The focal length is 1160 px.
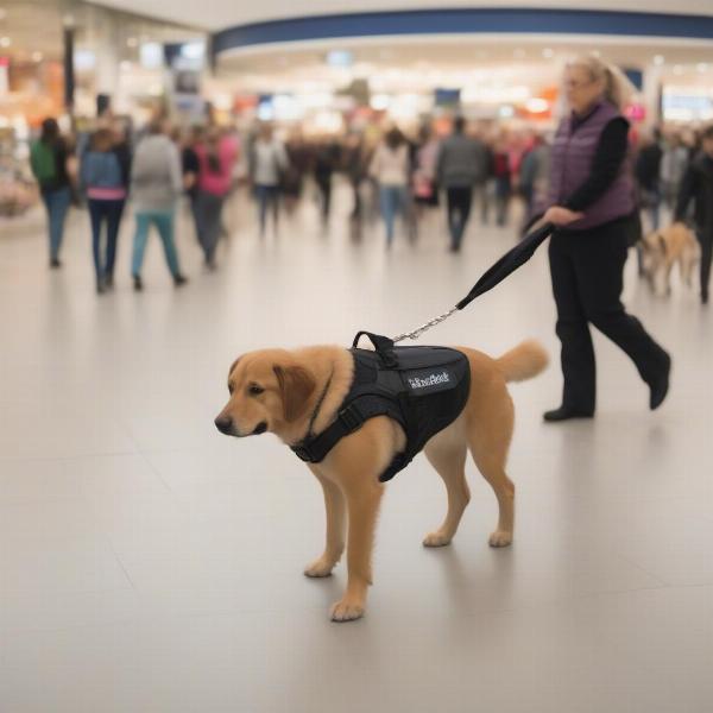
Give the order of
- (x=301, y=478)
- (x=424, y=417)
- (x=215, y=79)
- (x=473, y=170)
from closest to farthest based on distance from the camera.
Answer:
1. (x=424, y=417)
2. (x=301, y=478)
3. (x=473, y=170)
4. (x=215, y=79)

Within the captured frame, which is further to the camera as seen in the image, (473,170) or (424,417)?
(473,170)

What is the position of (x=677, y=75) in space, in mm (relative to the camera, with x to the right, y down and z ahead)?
(11246, -9833, 40562)

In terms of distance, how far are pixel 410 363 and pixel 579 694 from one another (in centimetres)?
114

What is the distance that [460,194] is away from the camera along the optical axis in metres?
15.3

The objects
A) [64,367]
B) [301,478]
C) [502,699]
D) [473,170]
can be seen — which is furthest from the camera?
[473,170]

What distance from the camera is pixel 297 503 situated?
4590 mm

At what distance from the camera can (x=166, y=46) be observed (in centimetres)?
2920

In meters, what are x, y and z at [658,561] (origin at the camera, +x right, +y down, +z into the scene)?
(1.03, 0.70, 3.94)

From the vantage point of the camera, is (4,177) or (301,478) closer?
(301,478)

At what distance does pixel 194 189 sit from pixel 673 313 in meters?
6.37

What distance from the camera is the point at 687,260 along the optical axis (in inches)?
445

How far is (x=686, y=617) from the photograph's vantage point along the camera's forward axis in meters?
3.47

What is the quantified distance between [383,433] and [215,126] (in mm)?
12983

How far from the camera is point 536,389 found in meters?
6.69

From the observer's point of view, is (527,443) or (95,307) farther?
(95,307)

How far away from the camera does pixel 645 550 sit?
4.05 metres

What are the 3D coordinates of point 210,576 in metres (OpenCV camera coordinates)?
(-0.48, 0.72, 3.79)

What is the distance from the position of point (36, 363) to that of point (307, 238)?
10.4 metres

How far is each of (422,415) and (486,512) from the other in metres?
1.07

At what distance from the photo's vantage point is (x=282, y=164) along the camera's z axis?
58.4ft

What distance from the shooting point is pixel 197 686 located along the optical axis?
3.02 metres

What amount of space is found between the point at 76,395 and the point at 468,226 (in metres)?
14.1
